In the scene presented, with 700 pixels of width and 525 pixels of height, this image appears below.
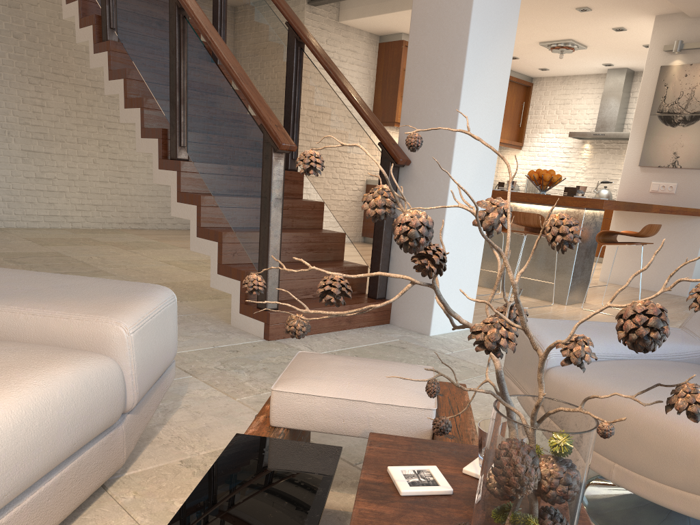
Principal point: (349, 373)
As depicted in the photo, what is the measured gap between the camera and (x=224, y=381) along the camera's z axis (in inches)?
104

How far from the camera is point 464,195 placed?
362 centimetres

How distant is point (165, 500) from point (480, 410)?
142 centimetres

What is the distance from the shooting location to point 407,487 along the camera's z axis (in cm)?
104

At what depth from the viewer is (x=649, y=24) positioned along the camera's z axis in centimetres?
663

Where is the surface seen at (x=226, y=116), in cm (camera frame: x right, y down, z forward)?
(-70, -146, 338)

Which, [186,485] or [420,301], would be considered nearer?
[186,485]

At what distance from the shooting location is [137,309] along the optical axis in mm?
1719

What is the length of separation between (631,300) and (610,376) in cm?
473

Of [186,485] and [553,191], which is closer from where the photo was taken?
[186,485]

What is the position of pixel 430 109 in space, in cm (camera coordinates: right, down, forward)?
(47, -156, 351)

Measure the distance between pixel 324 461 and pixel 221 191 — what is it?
268cm

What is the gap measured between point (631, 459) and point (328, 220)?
294 inches

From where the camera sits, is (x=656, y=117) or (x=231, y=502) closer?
(x=231, y=502)

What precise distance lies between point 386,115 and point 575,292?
174 inches

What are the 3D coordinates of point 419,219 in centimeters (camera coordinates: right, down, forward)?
(6, -14, 55)

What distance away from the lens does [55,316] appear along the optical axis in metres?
1.63

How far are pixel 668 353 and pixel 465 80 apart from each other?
2122 mm

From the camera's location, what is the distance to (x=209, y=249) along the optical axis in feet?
12.0

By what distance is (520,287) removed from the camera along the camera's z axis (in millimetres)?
5587

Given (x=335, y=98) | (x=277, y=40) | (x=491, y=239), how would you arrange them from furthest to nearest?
(x=491, y=239)
(x=277, y=40)
(x=335, y=98)

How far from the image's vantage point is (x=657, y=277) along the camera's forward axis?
6.66 metres

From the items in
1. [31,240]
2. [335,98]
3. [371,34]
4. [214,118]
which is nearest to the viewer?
[214,118]
